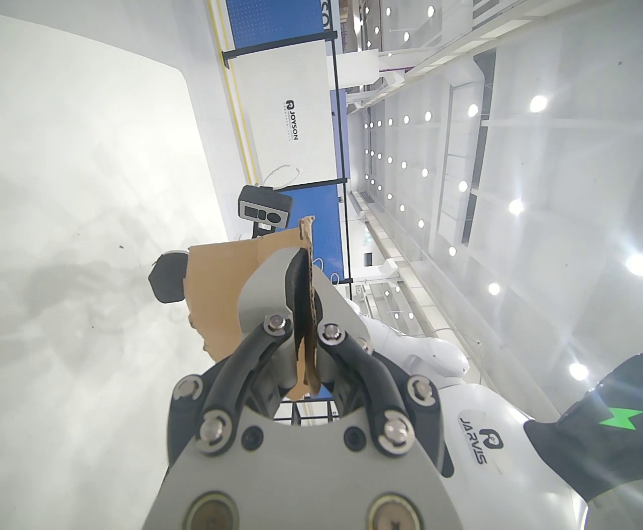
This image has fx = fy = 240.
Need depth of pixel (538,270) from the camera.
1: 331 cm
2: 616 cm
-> 1
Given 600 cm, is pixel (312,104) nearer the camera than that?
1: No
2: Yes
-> 2
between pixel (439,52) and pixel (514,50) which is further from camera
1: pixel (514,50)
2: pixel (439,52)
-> 2
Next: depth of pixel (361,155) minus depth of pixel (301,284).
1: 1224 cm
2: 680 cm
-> 2
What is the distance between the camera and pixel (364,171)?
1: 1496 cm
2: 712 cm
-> 2
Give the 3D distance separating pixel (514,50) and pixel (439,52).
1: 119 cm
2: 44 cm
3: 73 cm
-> 1
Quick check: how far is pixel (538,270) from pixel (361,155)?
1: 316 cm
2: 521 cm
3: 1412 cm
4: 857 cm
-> 2
